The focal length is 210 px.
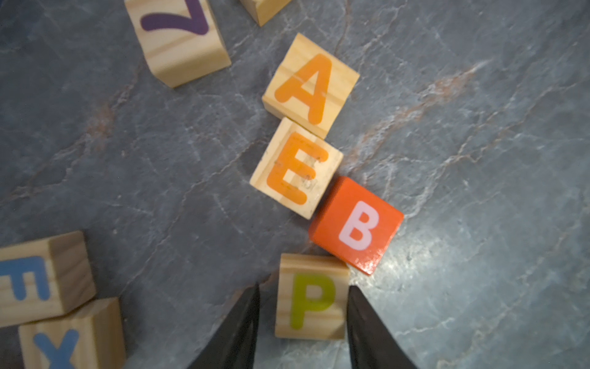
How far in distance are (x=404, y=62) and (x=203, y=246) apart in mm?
125

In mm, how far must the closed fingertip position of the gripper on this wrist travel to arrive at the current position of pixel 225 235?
43

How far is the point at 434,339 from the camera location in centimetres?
10.4

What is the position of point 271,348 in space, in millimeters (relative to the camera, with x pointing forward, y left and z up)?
(100, 12, -75)

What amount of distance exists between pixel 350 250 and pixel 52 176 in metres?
0.14

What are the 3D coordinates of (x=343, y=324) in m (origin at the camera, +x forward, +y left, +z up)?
(0.086, -0.020, -0.056)

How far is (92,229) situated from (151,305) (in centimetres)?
4.2

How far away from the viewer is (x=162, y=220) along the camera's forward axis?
95mm

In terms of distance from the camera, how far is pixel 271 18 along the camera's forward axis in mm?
94

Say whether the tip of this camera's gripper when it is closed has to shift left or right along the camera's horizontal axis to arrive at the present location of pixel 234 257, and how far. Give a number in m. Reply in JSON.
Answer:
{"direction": "left", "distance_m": 0.029}

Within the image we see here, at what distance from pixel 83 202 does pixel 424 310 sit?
169 millimetres

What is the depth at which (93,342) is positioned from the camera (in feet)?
0.28

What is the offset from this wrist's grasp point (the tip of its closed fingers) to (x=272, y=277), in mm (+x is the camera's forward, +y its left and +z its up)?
(3, 11, 8)

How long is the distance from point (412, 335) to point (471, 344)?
3.1 centimetres

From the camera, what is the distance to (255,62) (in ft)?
0.31

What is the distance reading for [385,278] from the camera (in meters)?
0.10

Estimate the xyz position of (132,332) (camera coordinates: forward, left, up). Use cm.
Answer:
(9.7, 7.7, -6.6)

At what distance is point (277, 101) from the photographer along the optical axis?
0.08 meters

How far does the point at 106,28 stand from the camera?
0.298ft

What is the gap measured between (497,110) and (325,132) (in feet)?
0.29

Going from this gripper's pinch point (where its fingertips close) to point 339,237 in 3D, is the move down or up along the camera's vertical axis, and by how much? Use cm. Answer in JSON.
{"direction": "up", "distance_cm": 2.9}

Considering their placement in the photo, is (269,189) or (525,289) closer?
(269,189)

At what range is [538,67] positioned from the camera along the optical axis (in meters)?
0.10
